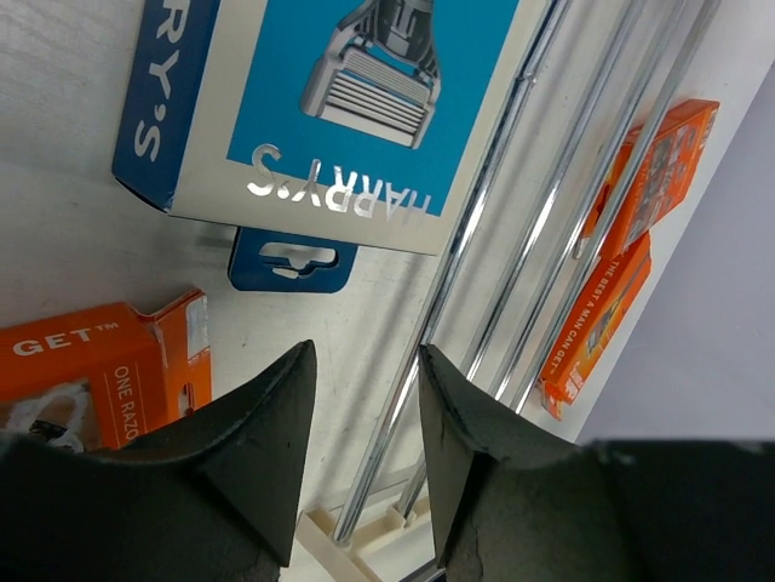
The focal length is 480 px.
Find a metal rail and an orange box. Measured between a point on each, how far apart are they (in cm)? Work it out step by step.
Metal rail: at (566, 150), depth ≈ 25.3 cm
Orange box: at (618, 279), depth ≈ 44.6 cm
Difference across the image ≈ 13.7 cm
Depth difference = 44.6 − 25.3 = 19.3 cm
Distance = √(difference across the image² + depth difference²) = √(13.7² + 19.3²) = 23.7 cm
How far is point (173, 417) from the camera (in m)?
0.154
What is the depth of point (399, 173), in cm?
15.9
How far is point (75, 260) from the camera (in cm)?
13.0
